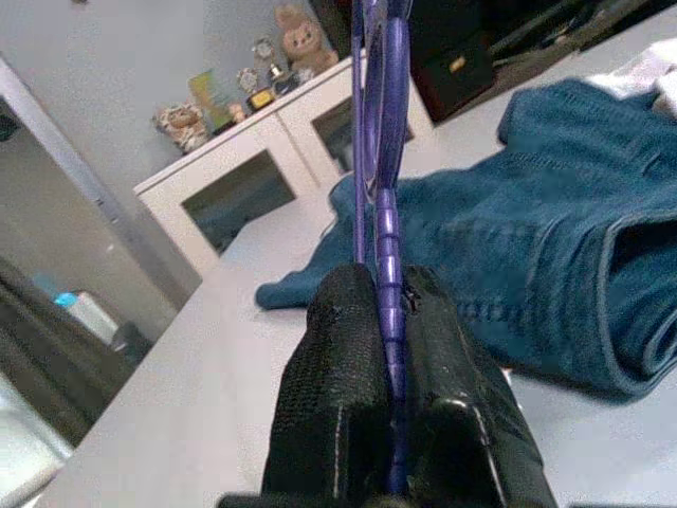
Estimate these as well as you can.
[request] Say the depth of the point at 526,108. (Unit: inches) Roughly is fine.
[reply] ~14 in
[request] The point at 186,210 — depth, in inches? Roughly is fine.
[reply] ~39 in
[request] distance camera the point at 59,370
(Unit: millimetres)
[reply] ~1123 mm
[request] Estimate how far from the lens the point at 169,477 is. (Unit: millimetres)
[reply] ~305 mm
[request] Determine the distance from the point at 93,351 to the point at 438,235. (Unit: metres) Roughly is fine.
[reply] ~1.17 m
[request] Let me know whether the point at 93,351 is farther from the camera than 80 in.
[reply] no
